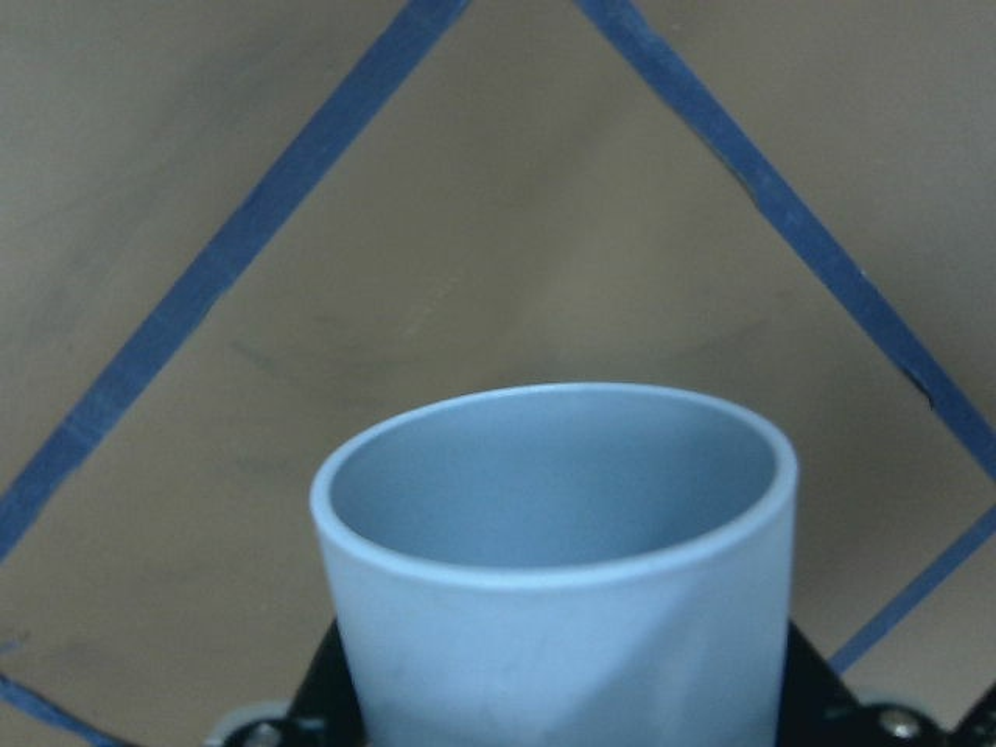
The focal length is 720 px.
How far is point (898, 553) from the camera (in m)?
0.241
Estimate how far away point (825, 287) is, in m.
0.204
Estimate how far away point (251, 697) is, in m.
0.213
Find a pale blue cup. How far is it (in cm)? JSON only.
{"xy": [531, 545], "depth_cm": 16.2}
